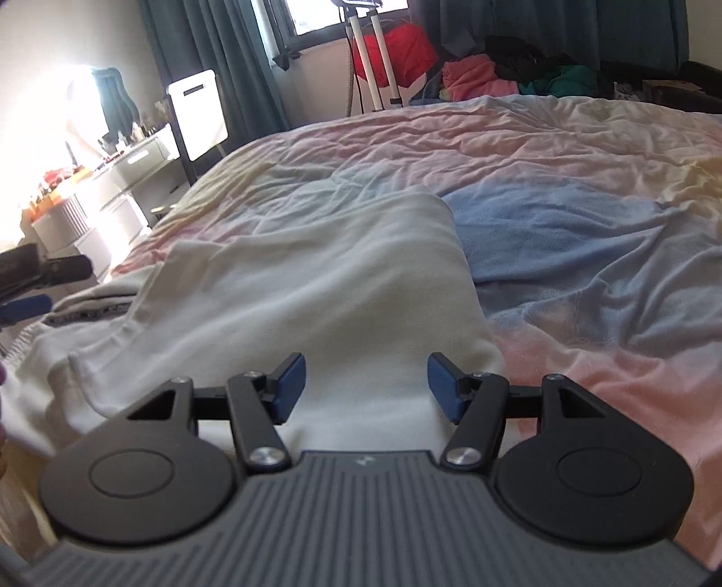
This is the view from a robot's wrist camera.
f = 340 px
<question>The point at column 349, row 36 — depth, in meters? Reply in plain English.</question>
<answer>Maybe 1.048 m.</answer>
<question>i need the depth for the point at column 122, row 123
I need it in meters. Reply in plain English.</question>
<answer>I'd say 1.327 m.</answer>
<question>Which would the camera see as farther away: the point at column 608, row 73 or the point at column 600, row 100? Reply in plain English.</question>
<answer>The point at column 608, row 73 is the farther one.</answer>
